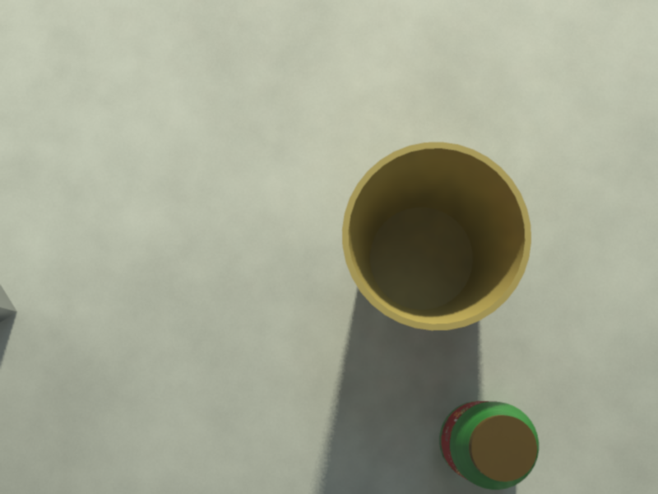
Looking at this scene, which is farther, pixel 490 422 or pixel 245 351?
pixel 245 351

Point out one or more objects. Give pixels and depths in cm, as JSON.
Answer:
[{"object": "bottle", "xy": [489, 444], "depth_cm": 65.1}]

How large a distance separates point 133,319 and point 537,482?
23.4cm

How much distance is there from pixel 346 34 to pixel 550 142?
0.417 ft

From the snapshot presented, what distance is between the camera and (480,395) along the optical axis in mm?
767

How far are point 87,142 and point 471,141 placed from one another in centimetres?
21.1

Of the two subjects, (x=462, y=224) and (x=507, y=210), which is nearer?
(x=507, y=210)

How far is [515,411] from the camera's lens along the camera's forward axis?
2.236 feet

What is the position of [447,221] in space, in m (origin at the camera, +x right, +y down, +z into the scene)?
(0.064, -0.014, 0.773)

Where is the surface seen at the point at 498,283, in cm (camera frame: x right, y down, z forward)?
(8.2, 1.8, 68.6)

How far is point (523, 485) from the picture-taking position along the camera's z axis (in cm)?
76.2

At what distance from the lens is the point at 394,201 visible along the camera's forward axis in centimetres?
74.4

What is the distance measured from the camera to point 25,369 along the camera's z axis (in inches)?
30.27

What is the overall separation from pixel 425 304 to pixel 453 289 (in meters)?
0.017

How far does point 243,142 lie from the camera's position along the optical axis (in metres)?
0.782

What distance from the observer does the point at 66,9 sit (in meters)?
0.789

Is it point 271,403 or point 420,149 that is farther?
point 271,403

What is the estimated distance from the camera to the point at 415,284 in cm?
76.9
